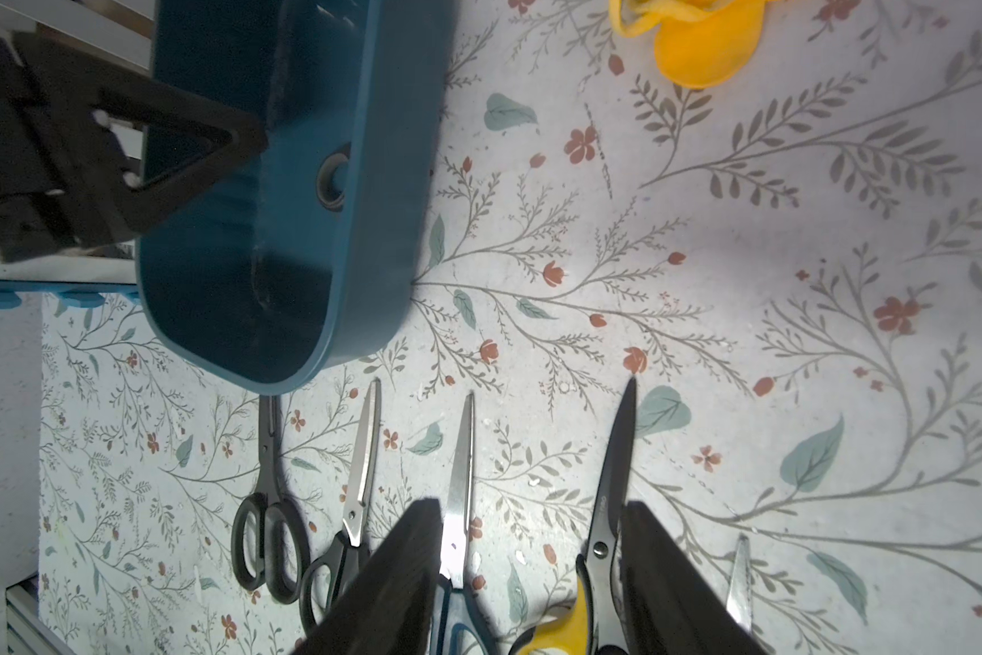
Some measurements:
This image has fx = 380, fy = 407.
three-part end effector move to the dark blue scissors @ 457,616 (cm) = 3.9 left / 14.9 down / 5.4 forward
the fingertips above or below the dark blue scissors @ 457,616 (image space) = above
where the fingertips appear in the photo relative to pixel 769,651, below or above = above
